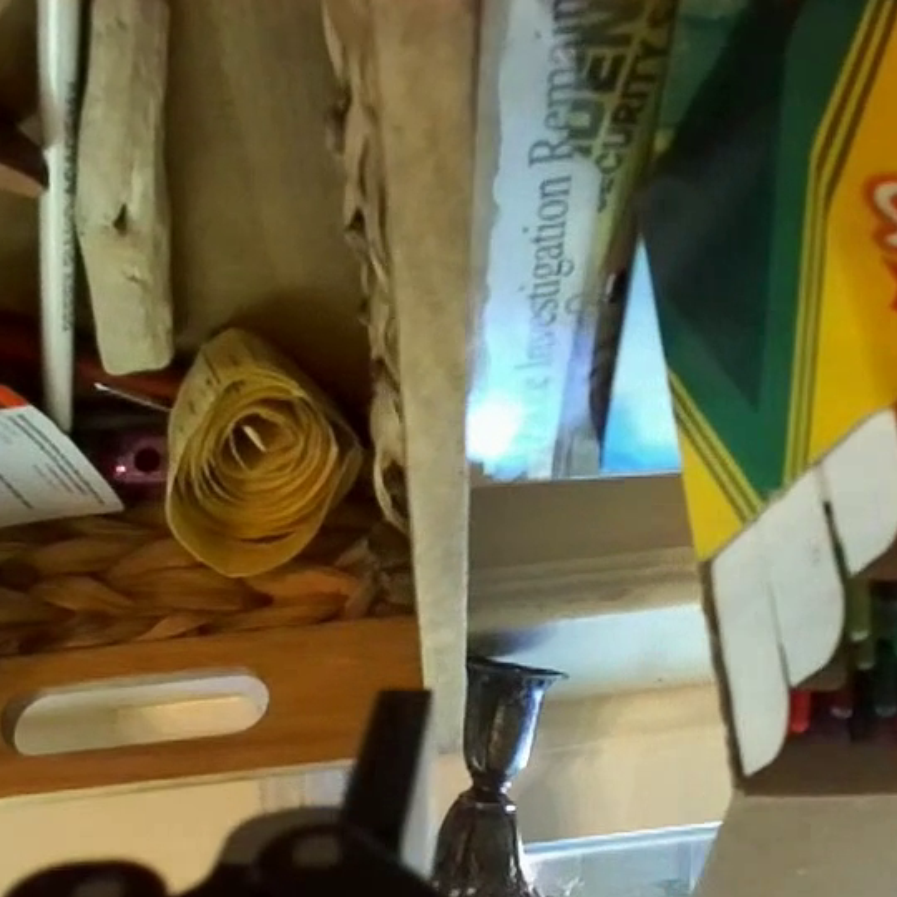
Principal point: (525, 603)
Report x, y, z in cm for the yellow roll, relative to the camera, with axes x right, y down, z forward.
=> [-7.7, -4.0, 35.3]
